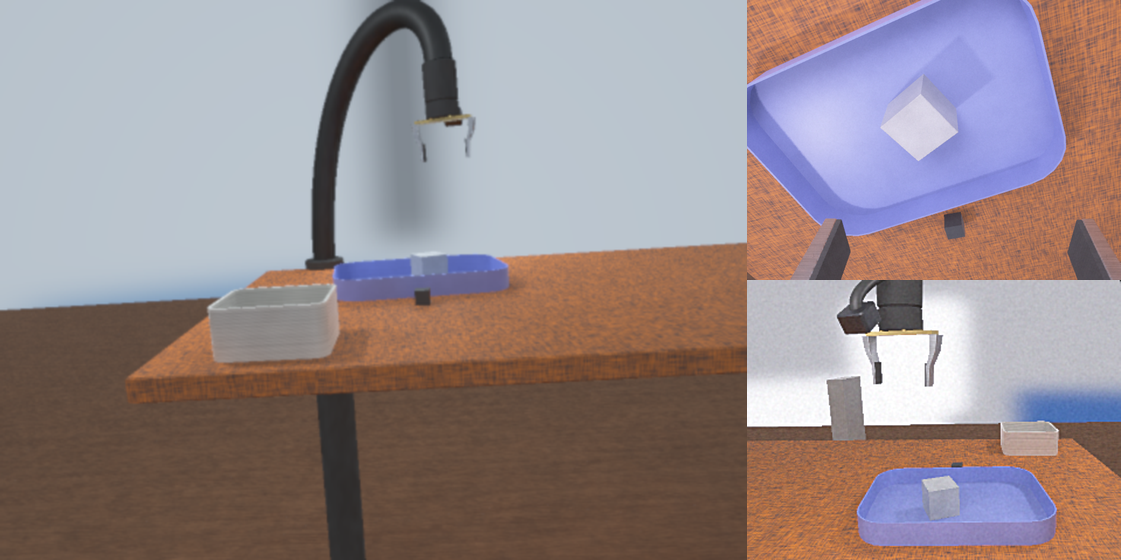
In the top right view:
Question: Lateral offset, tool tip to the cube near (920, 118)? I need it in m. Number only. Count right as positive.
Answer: -0.031

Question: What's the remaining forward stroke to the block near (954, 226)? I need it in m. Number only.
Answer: 0.202

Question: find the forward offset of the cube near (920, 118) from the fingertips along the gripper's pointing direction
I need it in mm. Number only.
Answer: 167

